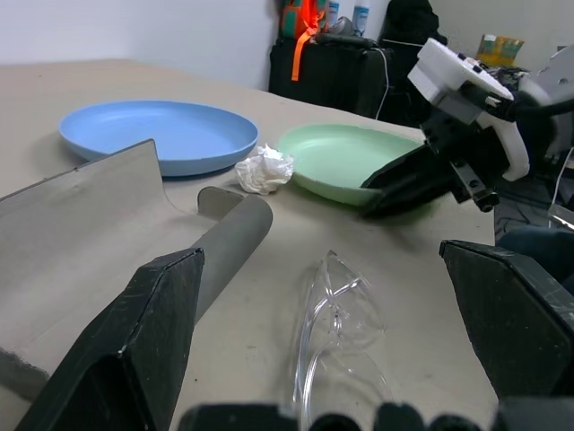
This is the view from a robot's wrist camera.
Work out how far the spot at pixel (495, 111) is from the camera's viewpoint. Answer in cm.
approx. 19.9 cm

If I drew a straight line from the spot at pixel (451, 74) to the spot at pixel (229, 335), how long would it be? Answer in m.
approx. 0.192 m

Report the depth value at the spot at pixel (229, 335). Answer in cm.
approx. 17.9 cm

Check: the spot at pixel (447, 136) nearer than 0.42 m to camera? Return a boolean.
true

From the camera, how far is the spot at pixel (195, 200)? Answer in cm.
approx. 28.5 cm

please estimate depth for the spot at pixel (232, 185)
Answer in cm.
approx. 32.1 cm

